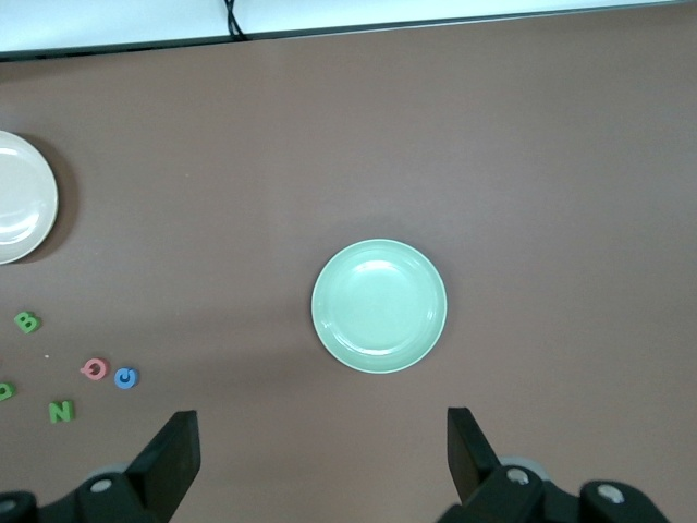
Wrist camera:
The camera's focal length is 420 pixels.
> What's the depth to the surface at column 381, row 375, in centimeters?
64.5
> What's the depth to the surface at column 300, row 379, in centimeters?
64.5
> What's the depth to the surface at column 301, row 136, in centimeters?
63.5
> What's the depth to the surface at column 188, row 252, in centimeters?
64.0
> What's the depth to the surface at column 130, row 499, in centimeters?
9.8
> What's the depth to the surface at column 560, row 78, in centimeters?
63.1
